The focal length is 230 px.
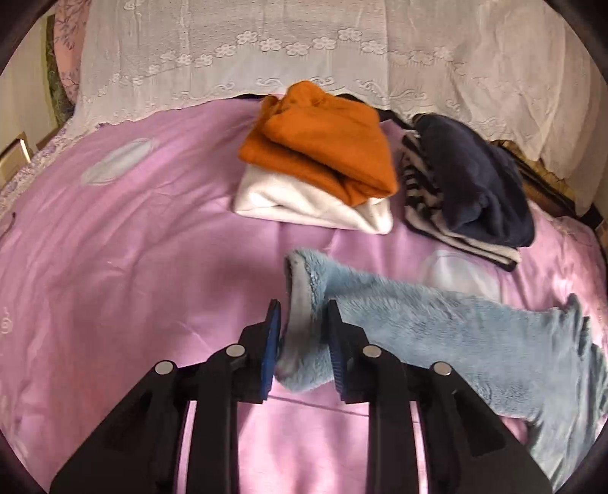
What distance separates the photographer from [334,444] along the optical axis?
0.124m

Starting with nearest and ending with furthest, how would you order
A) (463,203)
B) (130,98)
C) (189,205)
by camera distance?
1. (463,203)
2. (189,205)
3. (130,98)

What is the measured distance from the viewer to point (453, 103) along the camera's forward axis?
374 millimetres

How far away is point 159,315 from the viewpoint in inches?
6.45

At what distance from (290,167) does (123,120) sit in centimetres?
58.7

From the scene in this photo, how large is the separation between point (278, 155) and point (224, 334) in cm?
16.4

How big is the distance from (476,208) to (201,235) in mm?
289

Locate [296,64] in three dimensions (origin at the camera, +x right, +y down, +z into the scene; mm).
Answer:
(-10, -416, 405)

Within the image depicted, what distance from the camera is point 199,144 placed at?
13.09 inches

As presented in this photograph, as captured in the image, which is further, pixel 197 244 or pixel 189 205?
pixel 189 205

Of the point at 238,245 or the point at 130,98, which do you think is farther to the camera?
the point at 130,98

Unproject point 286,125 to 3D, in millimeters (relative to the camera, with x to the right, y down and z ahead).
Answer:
(-13, -116, 197)

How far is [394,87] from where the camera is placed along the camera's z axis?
1.359 feet

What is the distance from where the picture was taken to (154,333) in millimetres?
154

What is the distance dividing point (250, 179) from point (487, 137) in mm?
569

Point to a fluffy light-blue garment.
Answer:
(436, 326)

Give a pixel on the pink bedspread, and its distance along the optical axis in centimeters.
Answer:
(133,266), 18.5 centimeters

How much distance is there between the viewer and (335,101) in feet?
0.933

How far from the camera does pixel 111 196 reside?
9.27 inches
